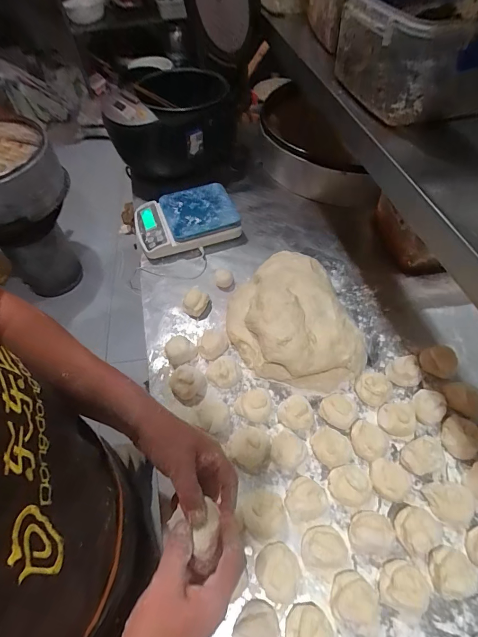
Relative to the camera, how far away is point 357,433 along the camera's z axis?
518mm

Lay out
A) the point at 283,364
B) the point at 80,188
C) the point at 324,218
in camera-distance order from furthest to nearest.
the point at 80,188, the point at 324,218, the point at 283,364

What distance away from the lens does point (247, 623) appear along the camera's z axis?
0.383 metres

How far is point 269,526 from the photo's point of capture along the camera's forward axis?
445 mm

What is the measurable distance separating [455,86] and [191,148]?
0.532m

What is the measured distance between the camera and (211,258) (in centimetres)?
73.5

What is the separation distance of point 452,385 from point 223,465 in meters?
0.409

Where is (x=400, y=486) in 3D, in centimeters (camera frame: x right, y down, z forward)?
(21.9, 22.8, 47.3)

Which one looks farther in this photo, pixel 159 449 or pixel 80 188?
pixel 80 188

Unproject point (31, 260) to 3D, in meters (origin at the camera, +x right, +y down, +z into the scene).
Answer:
(-0.767, -0.216, 1.289)

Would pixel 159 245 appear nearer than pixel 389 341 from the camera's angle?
No

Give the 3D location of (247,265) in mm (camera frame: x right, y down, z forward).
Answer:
(17, -110, 721)

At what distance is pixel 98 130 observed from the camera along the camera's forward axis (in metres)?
1.728

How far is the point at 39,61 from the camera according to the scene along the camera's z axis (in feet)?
5.909

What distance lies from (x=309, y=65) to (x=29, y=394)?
623 mm

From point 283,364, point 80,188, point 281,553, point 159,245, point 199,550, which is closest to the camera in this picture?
point 199,550

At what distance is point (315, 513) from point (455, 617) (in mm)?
185

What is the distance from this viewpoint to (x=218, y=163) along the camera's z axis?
0.876m

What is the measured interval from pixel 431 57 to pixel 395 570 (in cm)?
59.0

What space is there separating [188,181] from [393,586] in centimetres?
85.4

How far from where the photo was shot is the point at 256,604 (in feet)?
1.337

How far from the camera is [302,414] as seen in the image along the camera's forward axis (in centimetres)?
52.5

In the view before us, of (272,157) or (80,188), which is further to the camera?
(80,188)
